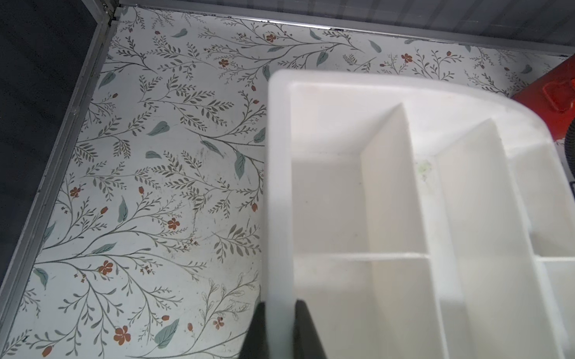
Prompt: quick check: pixel (82, 156) or pixel (111, 6) closer to cam?
Response: pixel (82, 156)

Prompt: Compared with the worktop seen at (157, 176), is pixel (301, 77) farther from the camera? Write 1 for yes and 0 for no.
Response: 0

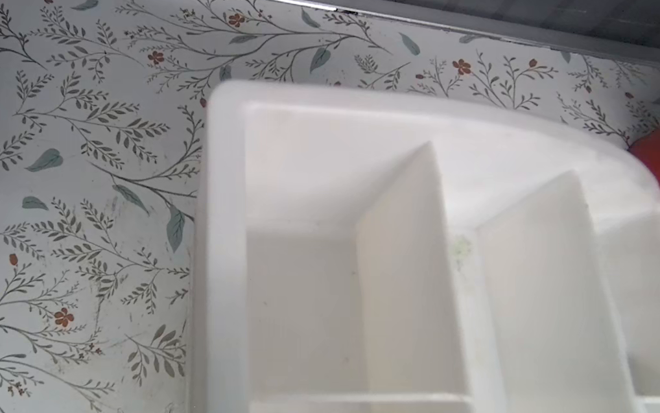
Prompt: quick check: pixel (191, 78) or pixel (514, 85) closer to cam?
Response: pixel (191, 78)

Prompt: Compared with pixel (404, 110), is pixel (606, 0) farther from the camera? Write 1 for yes and 0 for no.
Response: 1

